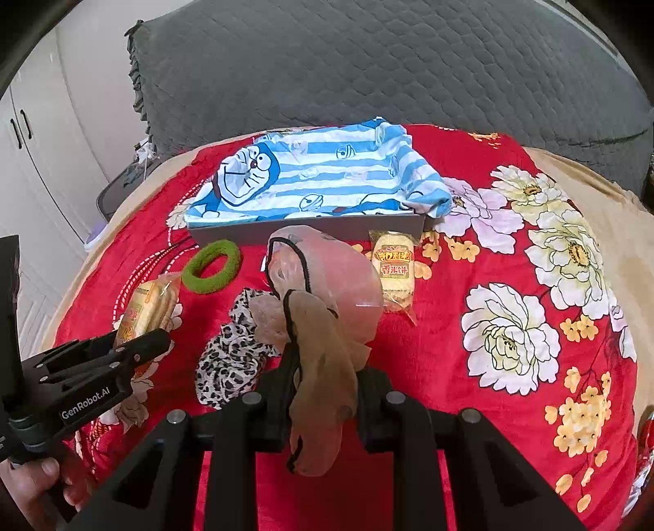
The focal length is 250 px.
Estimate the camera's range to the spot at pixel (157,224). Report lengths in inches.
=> Depth: 14.2 inches.
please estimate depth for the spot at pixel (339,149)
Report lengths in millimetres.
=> The camera is 400 millimetres from the spot at pixel (339,149).
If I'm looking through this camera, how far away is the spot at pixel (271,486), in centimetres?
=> Approximately 14.0 centimetres.
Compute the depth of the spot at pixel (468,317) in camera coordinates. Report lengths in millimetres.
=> Close to 193 millimetres.
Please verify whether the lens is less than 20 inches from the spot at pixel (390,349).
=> Yes
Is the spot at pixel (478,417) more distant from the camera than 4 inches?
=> No
